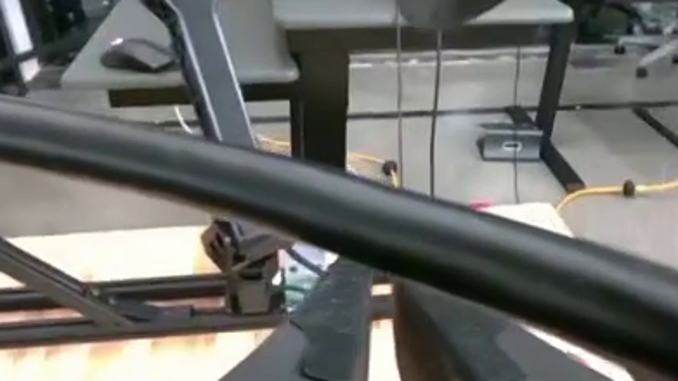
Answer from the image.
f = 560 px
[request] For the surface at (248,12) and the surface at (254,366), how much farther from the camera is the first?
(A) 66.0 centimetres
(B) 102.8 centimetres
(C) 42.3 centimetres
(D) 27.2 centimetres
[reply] (B) 102.8 centimetres
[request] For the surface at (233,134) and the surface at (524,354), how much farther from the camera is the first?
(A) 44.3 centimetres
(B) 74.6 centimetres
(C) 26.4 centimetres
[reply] (A) 44.3 centimetres
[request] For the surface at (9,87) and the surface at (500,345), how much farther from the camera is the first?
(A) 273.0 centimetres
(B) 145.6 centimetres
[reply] (A) 273.0 centimetres
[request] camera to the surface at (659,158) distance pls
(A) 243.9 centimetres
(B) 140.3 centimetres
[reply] (A) 243.9 centimetres
